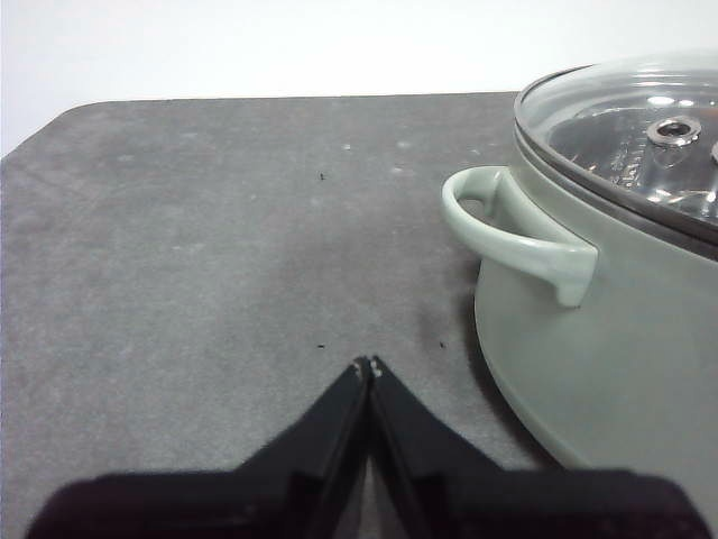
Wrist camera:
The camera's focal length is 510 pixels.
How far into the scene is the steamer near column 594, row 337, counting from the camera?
~0.184 meters
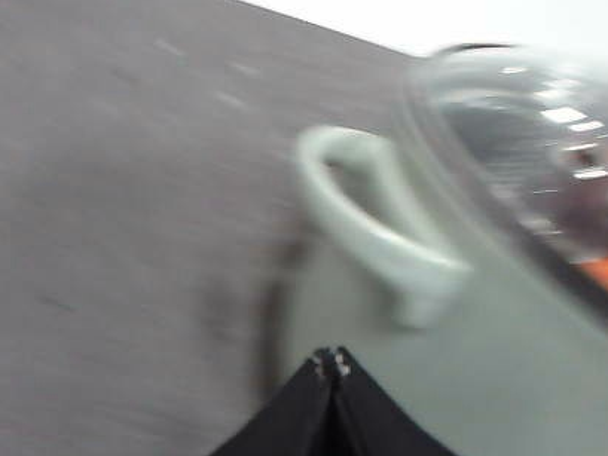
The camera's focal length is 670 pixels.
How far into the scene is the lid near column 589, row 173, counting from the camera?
~0.304 meters
